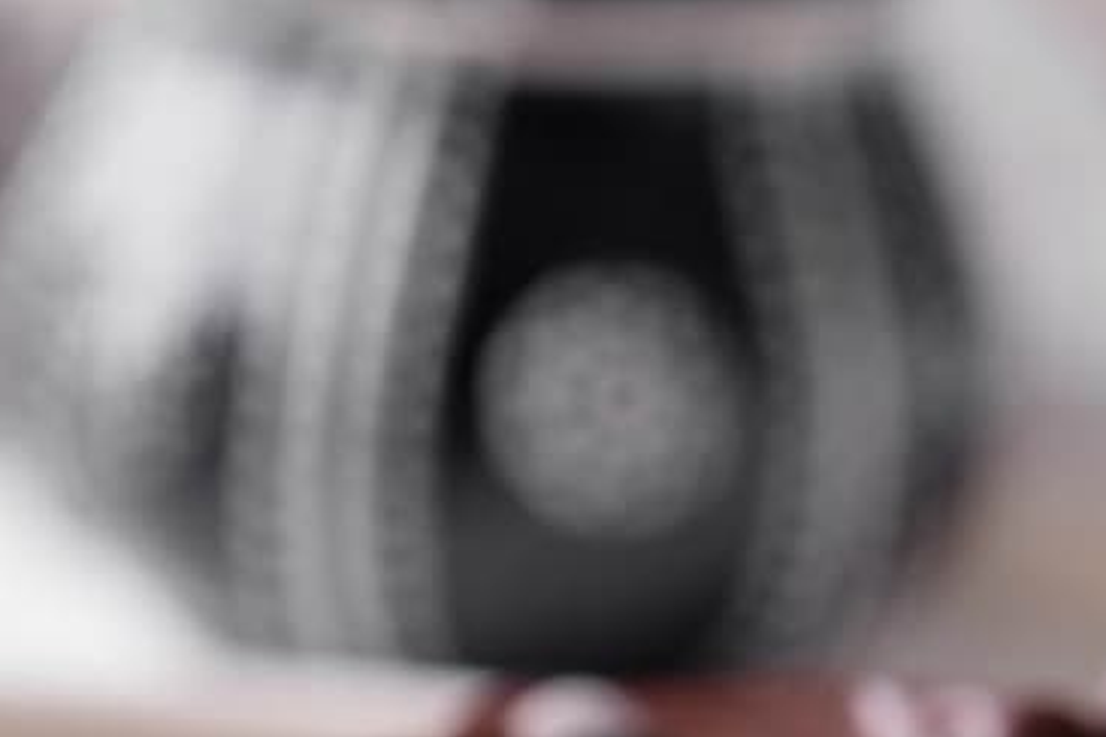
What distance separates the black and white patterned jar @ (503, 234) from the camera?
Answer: I'd say 23.6 in.
